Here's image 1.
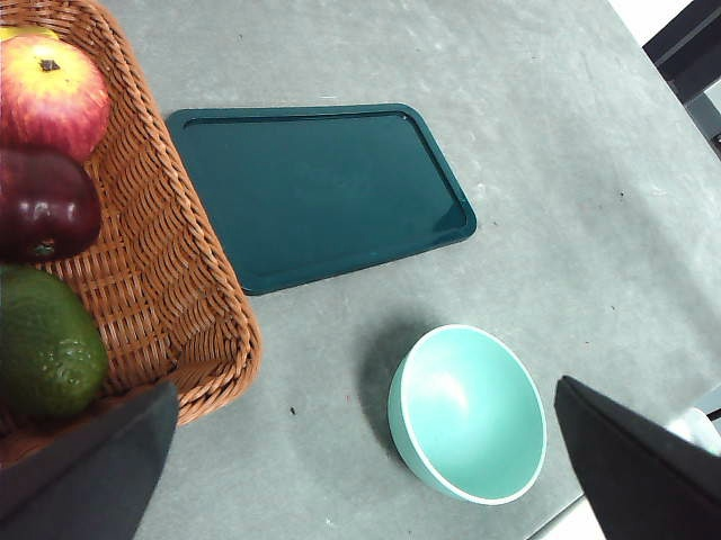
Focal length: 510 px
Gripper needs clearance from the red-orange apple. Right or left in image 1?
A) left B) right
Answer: B
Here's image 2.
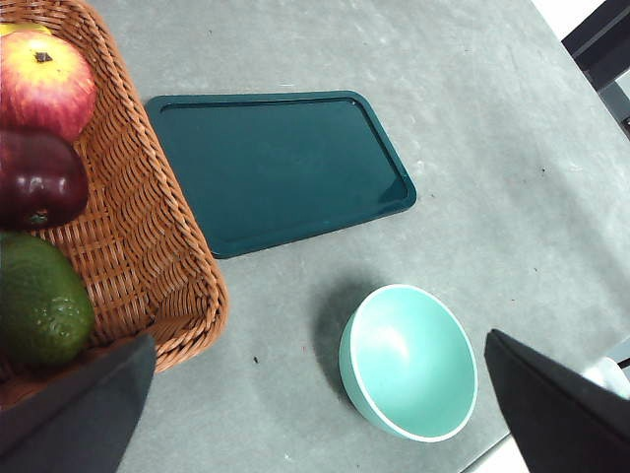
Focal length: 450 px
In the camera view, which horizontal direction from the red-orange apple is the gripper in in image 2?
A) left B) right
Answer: B
